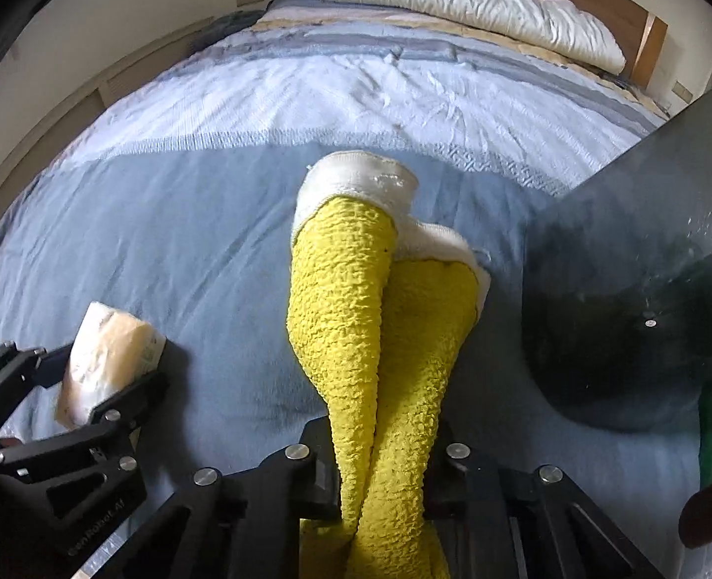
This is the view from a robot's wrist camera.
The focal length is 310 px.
1. Figure out whether the point at x=358, y=279 or the point at x=269, y=509 is nearer the camera.
The point at x=269, y=509 is nearer.
2. Length of the straight line joining the point at x=346, y=381 and the point at x=358, y=279?
I get 2.7 centimetres.
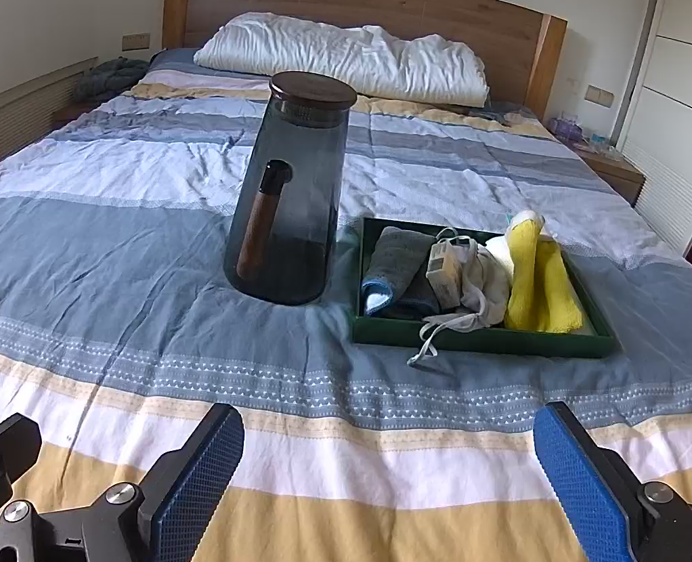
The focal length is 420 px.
3. Figure out whether the point at x=442, y=315 or the point at x=143, y=5 is nearer the camera.
The point at x=442, y=315 is nearer.
4. Length of the straight line joining the point at x=185, y=51 and the point at x=442, y=315?
I get 167.5 centimetres.
